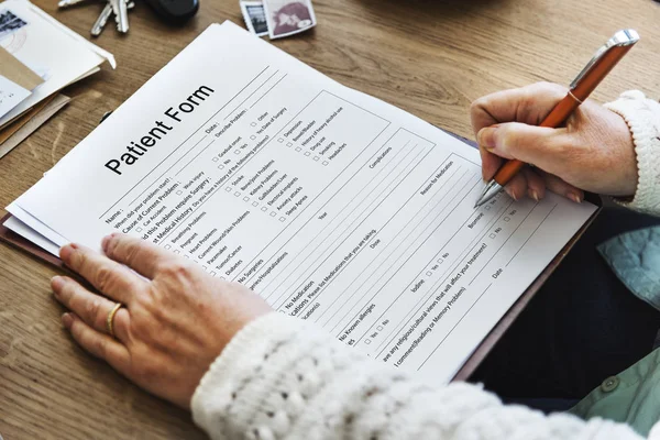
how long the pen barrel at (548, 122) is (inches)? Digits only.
2.6

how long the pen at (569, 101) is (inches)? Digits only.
5.2

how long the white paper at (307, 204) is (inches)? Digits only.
10.8

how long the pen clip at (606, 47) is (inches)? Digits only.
1.8

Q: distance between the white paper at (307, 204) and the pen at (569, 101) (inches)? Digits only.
6.4

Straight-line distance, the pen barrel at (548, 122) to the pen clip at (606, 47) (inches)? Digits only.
2.4

